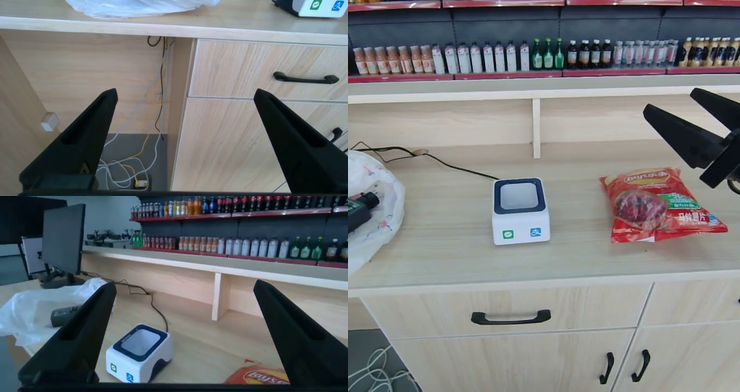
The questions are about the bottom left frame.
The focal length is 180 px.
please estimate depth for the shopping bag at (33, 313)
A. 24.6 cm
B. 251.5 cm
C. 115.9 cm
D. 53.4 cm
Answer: D
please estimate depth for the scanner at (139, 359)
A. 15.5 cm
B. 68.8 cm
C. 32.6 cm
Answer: C
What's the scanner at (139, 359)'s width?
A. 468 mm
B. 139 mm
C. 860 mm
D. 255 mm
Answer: B
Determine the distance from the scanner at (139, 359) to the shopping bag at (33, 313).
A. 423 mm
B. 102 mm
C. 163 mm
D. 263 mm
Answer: A
